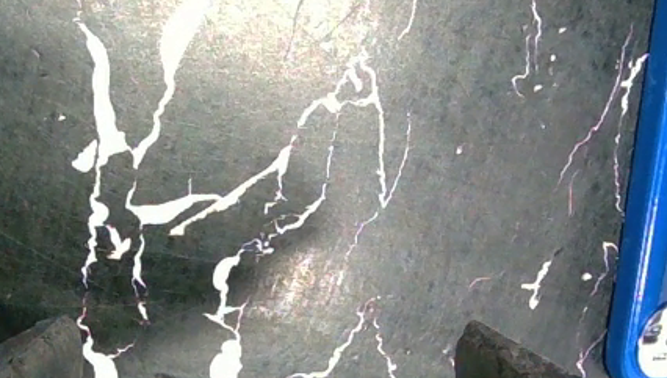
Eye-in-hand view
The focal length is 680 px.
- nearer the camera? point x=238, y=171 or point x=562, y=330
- Point x=238, y=171
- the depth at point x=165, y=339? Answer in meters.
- Approx. 0.169 m
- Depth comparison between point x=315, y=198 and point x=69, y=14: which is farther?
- Point x=315, y=198
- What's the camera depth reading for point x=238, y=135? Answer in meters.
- Approx. 0.167 m
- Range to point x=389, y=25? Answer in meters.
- Approx. 0.177 m
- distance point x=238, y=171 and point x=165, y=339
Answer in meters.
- Approx. 0.047 m
